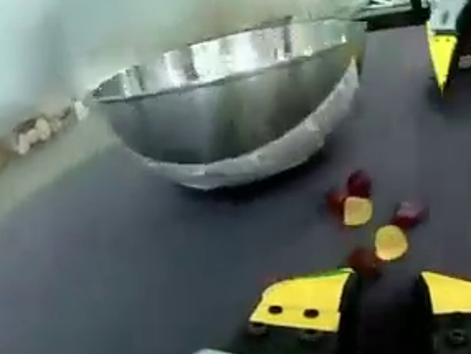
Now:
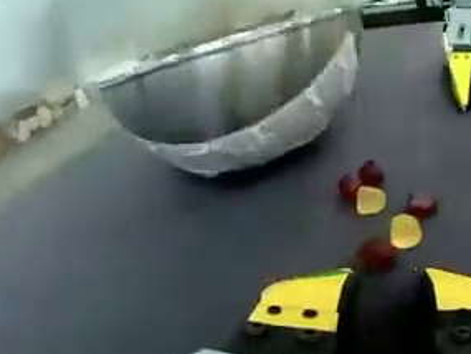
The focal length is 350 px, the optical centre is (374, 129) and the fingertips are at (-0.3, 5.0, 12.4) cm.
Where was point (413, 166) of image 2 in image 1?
[402, 173]
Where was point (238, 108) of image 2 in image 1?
[237, 121]
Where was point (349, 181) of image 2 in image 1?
[336, 192]
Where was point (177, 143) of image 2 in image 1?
[175, 162]
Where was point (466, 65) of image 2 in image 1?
[447, 47]
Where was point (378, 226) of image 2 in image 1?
[365, 237]
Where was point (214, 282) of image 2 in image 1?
[211, 290]
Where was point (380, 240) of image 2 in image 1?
[367, 251]
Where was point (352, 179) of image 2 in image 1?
[340, 190]
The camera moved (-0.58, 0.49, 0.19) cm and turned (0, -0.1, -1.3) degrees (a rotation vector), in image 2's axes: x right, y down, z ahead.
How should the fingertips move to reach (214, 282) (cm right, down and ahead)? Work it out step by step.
Match in image 1: (211, 290)
Lens distortion: too large to triangulate
Estimated depth ≈ 14.2 cm
Right of the camera ≈ -7.6 cm
Down from the camera ≈ 7.2 cm
From the fingertips = (right, down, depth) - fingertips = (-7.6, 7.2, 14.2) - (-0.3, 5.0, 12.4) = (-7.3, 2.2, 1.8) cm
Between the fingers? no
